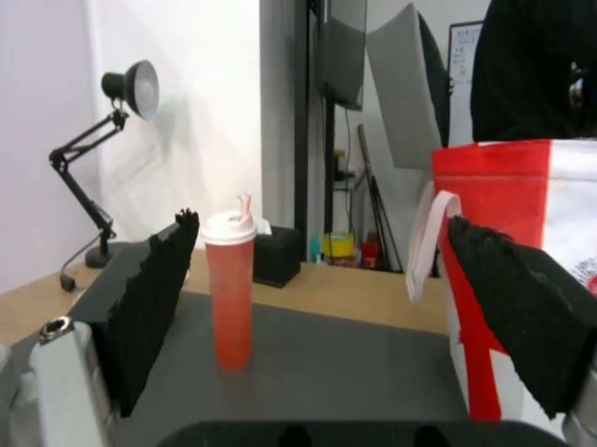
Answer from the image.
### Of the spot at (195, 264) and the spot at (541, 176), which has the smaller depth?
The spot at (541, 176) sits closer.

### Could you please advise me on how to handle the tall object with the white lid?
Grip it gently around its body and keep it upright so that nothing spills.

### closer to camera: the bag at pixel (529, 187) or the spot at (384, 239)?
The closer one is the bag at pixel (529, 187).

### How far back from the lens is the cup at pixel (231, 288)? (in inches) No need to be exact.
The depth is 19 inches.

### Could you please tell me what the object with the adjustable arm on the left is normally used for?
Lighting up a workspace.

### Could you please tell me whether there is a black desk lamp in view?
Yes, there is a black desk lamp on the left side.

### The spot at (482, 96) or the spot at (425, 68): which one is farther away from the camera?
My answer is the spot at (425, 68).

